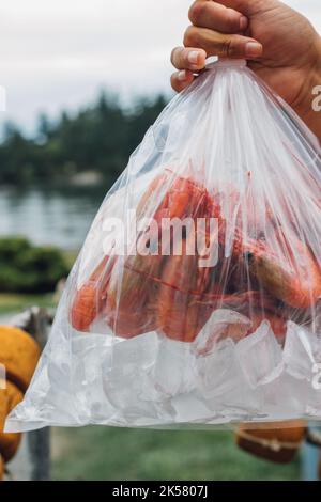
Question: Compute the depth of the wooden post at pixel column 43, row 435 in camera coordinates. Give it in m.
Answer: 2.68

